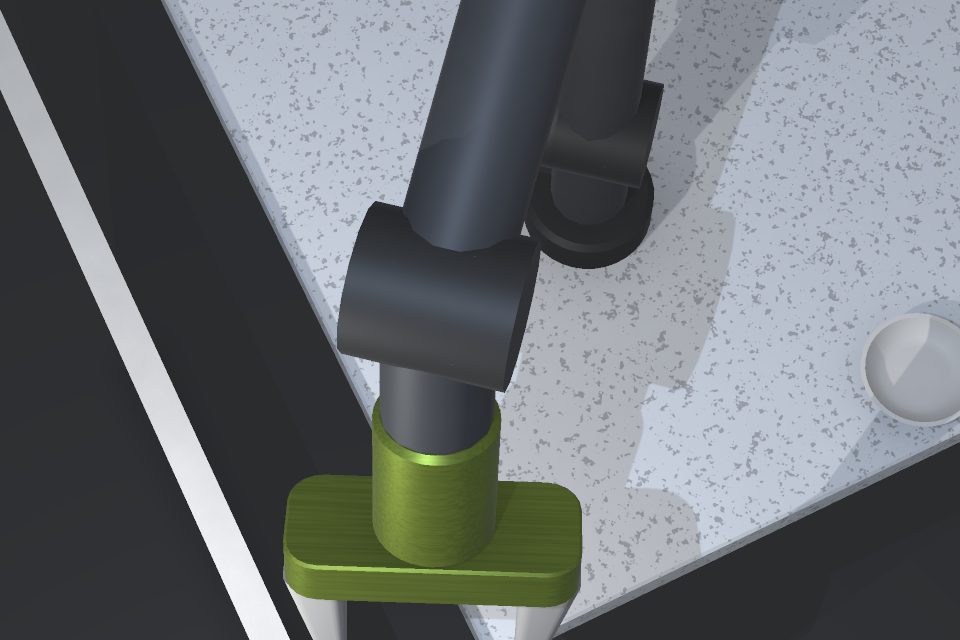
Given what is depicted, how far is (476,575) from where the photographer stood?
3.206ft

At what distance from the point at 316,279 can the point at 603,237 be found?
0.623 ft

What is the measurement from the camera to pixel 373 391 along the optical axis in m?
1.395

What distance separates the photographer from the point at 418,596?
38.92 inches

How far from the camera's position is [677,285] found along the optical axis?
1420mm

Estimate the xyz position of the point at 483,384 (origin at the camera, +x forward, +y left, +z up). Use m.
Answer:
(0.882, -0.001, -0.026)

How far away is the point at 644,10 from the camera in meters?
1.178

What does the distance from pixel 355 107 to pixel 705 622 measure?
0.898 meters

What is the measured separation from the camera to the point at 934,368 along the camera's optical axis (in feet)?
4.572

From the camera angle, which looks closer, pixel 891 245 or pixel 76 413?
pixel 891 245

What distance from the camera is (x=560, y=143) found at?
129.3cm

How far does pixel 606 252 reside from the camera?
4.587ft

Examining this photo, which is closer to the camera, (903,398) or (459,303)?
(459,303)

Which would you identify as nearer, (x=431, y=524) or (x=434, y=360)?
(x=434, y=360)

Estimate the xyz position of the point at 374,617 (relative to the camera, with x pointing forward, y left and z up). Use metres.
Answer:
(2.188, 0.106, -0.299)

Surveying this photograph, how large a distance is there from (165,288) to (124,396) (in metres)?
0.127

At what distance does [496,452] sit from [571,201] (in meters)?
0.449
